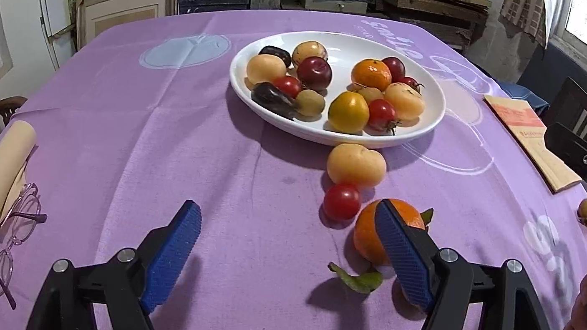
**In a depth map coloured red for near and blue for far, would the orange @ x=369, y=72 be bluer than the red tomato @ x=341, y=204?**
Yes

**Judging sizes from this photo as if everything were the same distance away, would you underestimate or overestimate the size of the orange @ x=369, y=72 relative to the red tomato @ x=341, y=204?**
Underestimate

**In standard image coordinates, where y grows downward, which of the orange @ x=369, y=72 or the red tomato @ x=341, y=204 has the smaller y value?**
The orange

